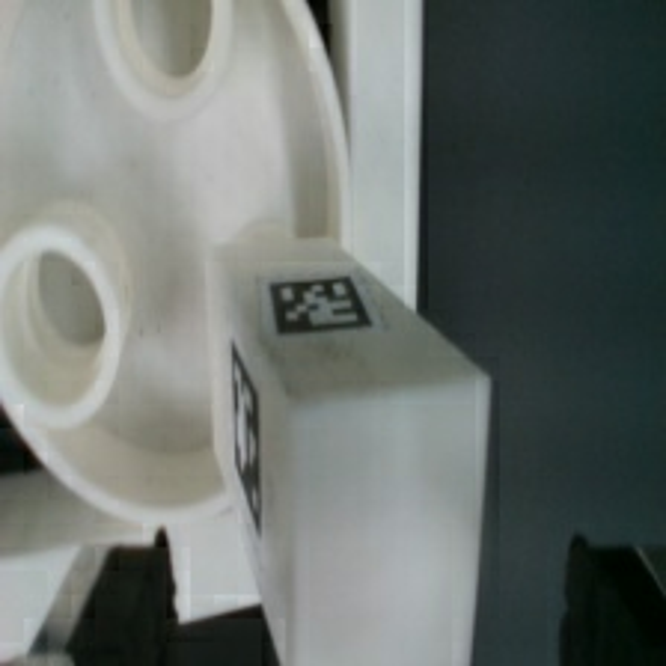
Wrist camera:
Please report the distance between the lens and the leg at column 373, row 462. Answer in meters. ~0.084 m
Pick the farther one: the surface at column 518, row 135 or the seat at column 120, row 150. the surface at column 518, row 135
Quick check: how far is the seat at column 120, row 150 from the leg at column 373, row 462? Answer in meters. ~0.103 m
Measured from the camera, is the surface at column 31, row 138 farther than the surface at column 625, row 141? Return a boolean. false
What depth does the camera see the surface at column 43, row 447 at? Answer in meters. ~0.134 m
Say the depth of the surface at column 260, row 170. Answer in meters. ~0.154 m
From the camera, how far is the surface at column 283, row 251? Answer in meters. ~0.133 m
